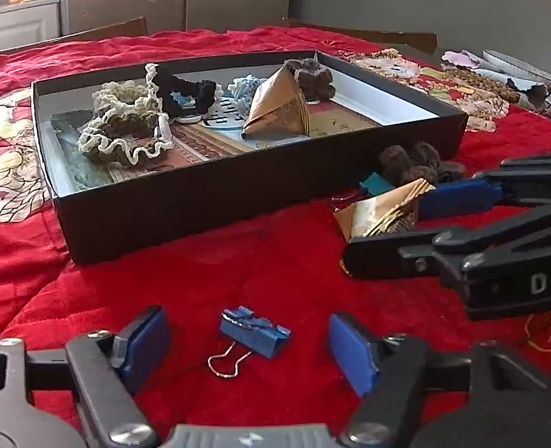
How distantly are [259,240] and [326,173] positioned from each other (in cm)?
6.4

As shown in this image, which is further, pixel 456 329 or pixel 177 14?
pixel 177 14

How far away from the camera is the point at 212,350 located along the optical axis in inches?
6.11

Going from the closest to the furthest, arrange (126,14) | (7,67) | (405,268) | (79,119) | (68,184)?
(405,268) → (68,184) → (79,119) → (7,67) → (126,14)

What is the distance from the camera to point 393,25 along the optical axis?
1236 millimetres

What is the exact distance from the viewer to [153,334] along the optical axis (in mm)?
129

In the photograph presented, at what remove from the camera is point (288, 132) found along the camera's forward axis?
0.32 metres

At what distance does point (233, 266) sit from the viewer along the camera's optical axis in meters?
0.20

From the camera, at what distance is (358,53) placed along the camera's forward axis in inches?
24.98

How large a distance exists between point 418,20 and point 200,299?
4.242 feet

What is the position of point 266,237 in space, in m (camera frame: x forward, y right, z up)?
(0.218, -0.005, -0.007)

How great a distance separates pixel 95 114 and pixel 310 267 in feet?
0.78

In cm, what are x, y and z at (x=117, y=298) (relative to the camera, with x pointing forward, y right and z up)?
(17.0, -7.0, -3.4)

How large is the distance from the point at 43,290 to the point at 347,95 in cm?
35.9

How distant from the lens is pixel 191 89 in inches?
13.38

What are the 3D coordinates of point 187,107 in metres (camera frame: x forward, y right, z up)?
(0.314, -0.070, 0.094)

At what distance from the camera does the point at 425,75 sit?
56.8cm

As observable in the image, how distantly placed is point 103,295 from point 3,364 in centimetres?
9.5

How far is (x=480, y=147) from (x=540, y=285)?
302 mm

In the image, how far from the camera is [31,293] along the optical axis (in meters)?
0.16

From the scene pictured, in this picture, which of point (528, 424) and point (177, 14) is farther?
point (177, 14)

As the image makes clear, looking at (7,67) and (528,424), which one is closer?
(528,424)

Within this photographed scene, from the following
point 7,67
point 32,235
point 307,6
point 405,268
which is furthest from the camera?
point 307,6
